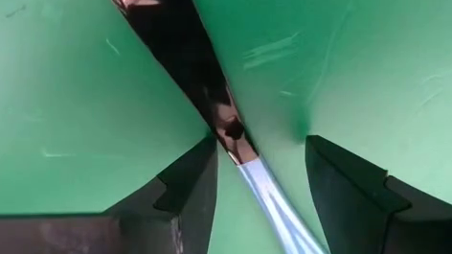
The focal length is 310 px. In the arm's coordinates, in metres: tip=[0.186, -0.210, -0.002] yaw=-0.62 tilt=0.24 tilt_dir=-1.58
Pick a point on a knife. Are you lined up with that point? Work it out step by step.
Knife: at (210, 104)
Where the gripper would land: (258, 144)
Gap right in the image ≈ -0.016 m
Gap up in the image ≈ 0.018 m
Image right, in the arm's axes = (cos(yaw), sin(yaw)) = (cos(-0.62), sin(-0.62)) = (0.814, -0.581)
Image up, in the arm's axes = (-sin(yaw), cos(yaw)) = (0.581, 0.814)
Move = gap right · image right + gap up · image up = -0.016 · (0.814, -0.581) + 0.018 · (0.581, 0.814) = (-0.003, 0.024) m
New position = tip + move = (0.186, -0.210) + (-0.003, 0.024) = (0.183, -0.186) m
Distance to move = √((-0.003)² + 0.024²) = 0.024 m
Lined up (within 0.02 m)? 0.024 ≥ 0.02, so no
